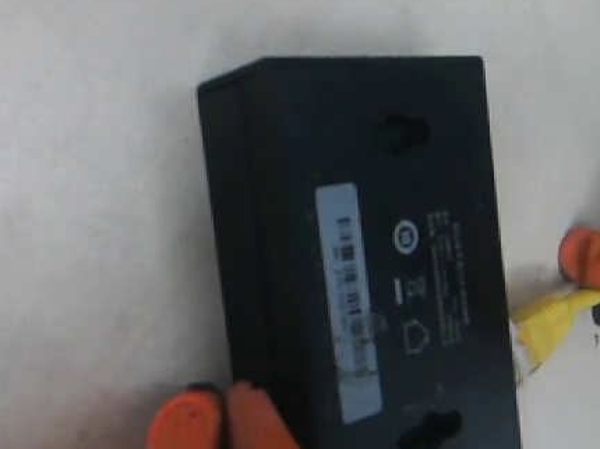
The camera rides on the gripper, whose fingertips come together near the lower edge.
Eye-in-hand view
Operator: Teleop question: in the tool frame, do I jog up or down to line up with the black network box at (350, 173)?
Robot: up
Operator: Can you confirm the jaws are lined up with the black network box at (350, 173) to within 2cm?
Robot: nope
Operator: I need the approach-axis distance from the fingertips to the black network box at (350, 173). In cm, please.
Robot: 1.2
